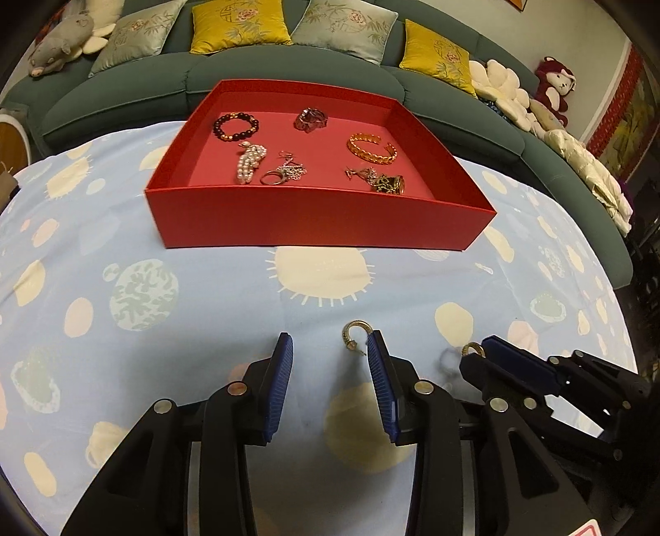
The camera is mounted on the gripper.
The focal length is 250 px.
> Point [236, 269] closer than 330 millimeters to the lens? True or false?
True
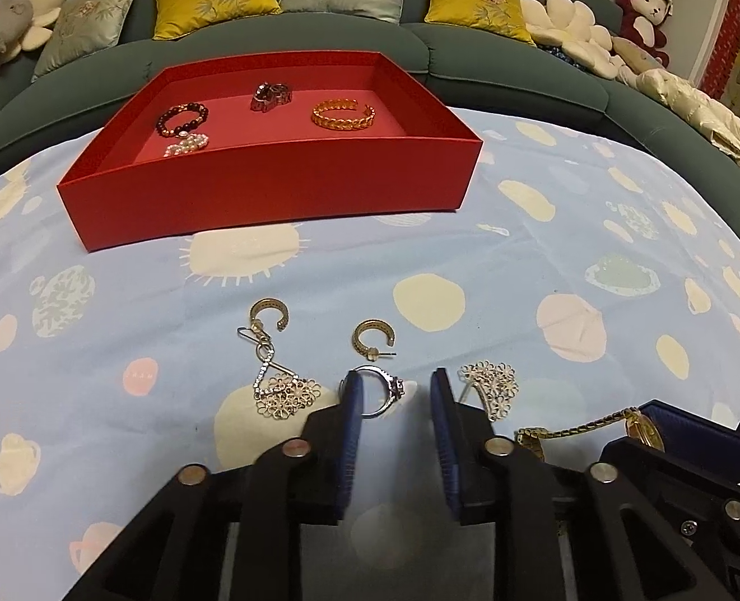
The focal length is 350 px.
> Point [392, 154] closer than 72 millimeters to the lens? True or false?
False
